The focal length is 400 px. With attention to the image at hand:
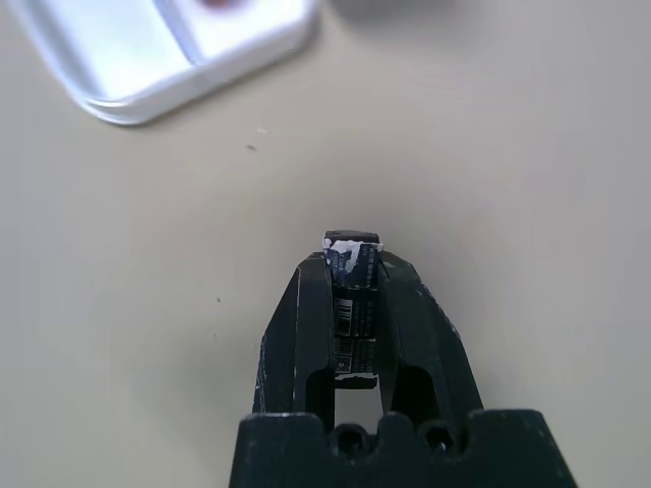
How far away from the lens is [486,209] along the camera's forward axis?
0.162m

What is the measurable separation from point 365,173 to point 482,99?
59 millimetres

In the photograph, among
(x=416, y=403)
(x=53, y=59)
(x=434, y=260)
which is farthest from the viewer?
(x=434, y=260)

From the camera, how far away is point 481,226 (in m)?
0.162

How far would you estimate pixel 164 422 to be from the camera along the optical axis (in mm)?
138

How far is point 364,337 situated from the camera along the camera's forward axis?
112mm

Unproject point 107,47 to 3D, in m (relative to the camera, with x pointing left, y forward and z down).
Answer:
(0.070, 0.131, -0.065)

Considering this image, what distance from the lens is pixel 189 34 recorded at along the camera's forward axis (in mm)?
134

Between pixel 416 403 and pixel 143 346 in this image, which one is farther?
pixel 143 346

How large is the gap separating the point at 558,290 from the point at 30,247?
7.88 inches

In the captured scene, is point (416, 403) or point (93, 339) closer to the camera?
point (416, 403)

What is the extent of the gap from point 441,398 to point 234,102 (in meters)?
0.118

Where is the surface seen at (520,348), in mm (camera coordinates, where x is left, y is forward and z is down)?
(-83, 165, 43)

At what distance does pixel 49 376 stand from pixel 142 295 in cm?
3.9

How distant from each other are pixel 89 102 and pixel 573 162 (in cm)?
18.7

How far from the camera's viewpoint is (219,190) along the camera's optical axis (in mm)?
142

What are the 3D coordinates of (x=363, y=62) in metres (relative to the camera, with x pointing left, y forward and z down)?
(-0.016, 0.152, -0.069)

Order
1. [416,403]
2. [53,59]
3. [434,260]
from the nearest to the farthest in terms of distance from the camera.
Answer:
[416,403]
[53,59]
[434,260]

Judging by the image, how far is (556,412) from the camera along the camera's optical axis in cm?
16.8

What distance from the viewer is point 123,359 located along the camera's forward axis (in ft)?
0.444

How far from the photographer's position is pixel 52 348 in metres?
0.131

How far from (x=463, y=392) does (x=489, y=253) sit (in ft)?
0.334

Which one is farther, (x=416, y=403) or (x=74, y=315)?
(x=74, y=315)
